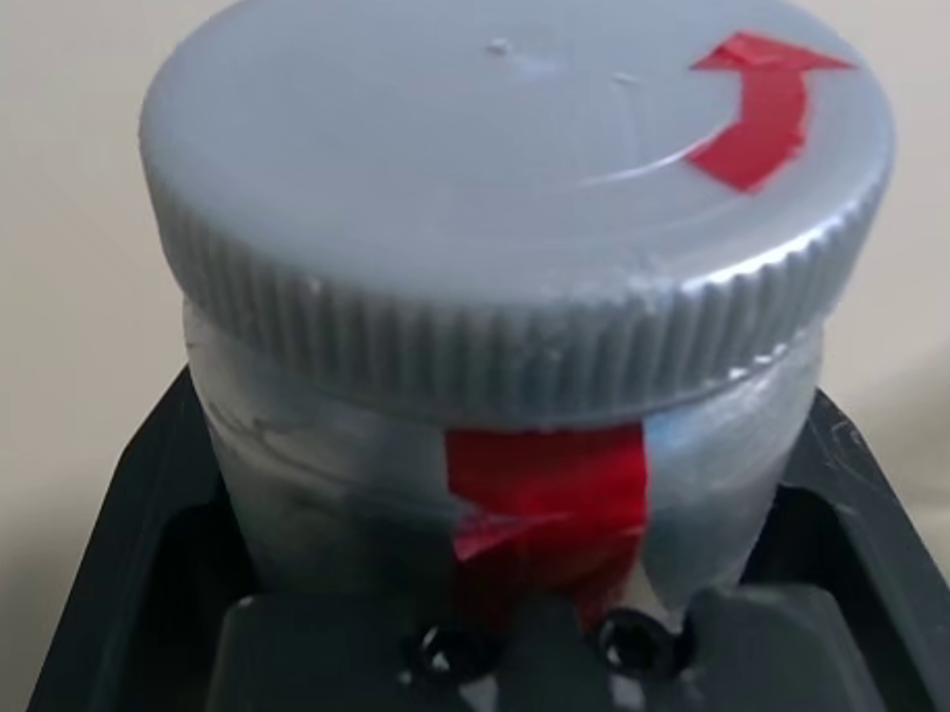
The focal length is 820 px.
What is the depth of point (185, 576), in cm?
8.1
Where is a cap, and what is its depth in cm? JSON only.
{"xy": [524, 185], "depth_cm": 6.0}
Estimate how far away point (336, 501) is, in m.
0.067
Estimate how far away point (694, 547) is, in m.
0.070
